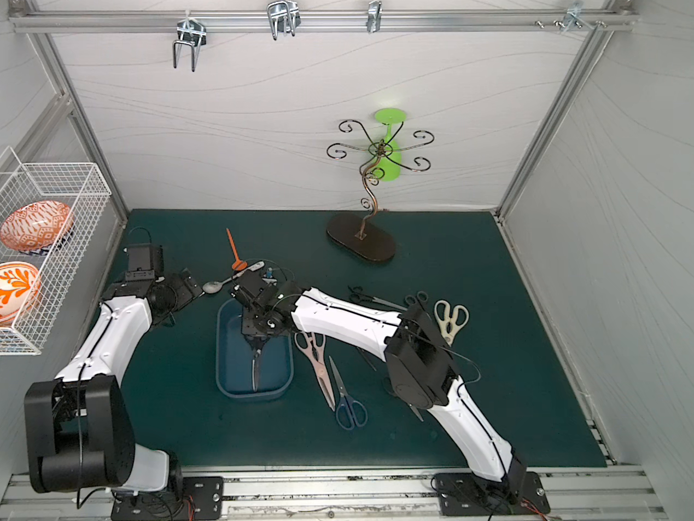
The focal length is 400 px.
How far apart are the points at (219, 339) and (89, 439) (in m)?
0.46
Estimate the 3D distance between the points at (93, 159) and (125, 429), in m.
0.83
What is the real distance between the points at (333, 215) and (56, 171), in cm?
73.3
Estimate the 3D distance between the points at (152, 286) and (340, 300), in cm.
30.6
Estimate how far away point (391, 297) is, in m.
1.04
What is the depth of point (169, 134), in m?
1.05
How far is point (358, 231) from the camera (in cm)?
115.8
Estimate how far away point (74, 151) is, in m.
1.00
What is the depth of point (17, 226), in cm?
71.8
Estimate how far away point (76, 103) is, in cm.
96.2
